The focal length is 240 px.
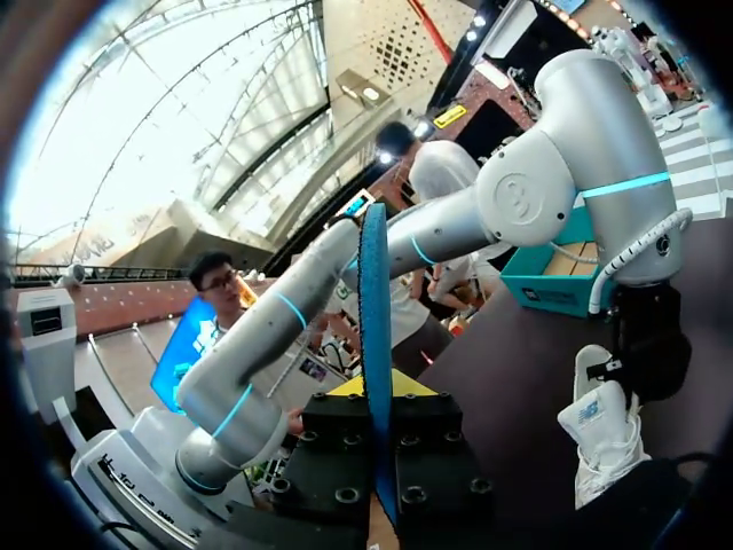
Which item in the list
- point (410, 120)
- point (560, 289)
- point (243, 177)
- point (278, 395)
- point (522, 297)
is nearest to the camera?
point (560, 289)

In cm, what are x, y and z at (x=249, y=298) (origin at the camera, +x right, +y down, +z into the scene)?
(-292.5, 36.0, 467.6)

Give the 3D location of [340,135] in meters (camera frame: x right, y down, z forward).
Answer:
(-1.224, -4.198, 5.948)

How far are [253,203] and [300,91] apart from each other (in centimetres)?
337.3

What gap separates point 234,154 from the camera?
14.166ft

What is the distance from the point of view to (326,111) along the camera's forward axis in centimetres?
538.6

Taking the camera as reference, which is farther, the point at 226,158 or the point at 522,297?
the point at 226,158

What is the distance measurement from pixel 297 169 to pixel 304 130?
1.282 m

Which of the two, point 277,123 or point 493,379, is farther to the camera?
point 277,123

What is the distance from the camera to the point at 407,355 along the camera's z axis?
1264 millimetres

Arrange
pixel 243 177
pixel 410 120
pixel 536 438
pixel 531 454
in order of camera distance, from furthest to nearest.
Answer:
pixel 410 120
pixel 243 177
pixel 536 438
pixel 531 454

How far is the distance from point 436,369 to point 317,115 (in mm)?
6930

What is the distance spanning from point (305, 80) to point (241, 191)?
3319mm

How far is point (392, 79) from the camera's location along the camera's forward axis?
4.773 metres

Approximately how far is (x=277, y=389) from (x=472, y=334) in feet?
2.449

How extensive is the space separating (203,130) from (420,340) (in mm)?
5507

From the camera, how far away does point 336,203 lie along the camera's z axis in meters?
7.438

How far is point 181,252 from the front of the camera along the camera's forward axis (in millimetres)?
3864

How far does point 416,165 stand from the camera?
44.35 inches

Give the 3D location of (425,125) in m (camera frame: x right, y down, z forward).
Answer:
(1.139, -4.233, 5.472)

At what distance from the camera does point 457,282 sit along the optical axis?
2.468m

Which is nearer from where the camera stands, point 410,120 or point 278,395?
point 278,395

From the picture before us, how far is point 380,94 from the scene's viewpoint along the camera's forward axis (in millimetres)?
5229
